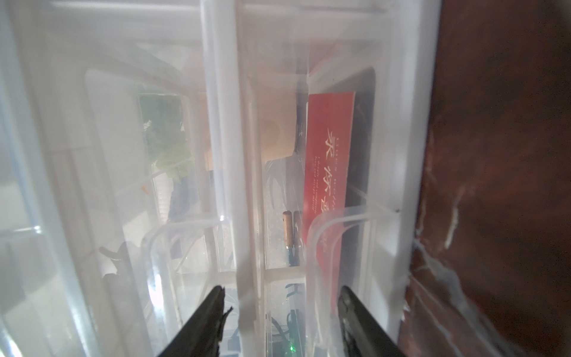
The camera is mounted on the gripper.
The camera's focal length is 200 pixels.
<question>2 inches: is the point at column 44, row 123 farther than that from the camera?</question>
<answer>yes</answer>
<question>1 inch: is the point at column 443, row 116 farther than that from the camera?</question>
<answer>yes</answer>
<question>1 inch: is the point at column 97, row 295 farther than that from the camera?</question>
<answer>yes</answer>
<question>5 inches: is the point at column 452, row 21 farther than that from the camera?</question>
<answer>no</answer>
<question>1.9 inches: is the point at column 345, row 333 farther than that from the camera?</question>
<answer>yes</answer>
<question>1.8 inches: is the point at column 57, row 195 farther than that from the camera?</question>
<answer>yes</answer>
